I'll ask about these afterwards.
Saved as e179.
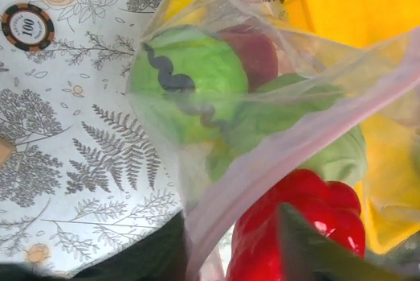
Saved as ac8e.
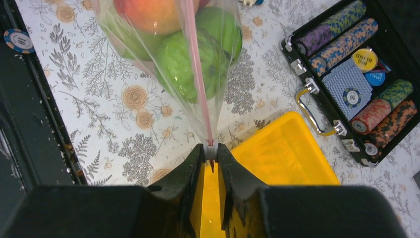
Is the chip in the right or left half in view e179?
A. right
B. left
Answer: B
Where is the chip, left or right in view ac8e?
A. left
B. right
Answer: A
